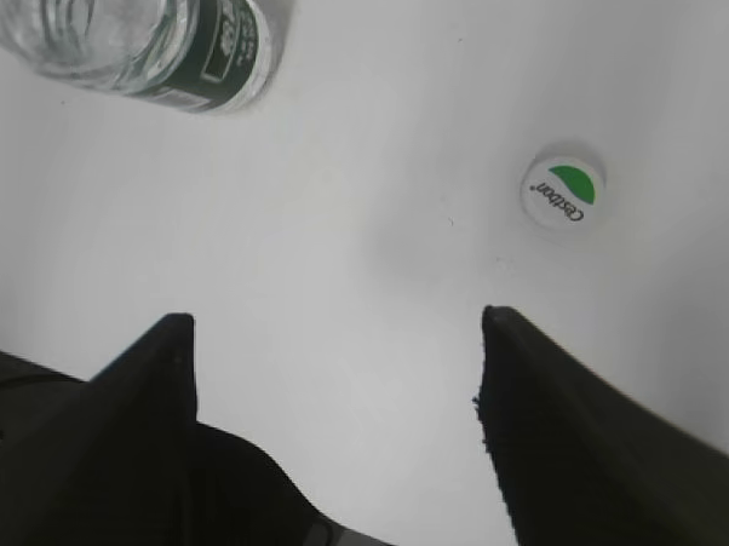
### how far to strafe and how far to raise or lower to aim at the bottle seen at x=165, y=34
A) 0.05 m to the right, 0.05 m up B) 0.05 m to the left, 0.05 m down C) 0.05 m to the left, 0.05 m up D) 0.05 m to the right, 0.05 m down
C) 0.05 m to the left, 0.05 m up

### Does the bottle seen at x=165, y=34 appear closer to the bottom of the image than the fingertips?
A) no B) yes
A) no

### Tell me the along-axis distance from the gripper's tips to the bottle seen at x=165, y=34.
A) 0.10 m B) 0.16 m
A) 0.10 m

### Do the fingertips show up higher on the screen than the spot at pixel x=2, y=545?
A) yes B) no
A) yes

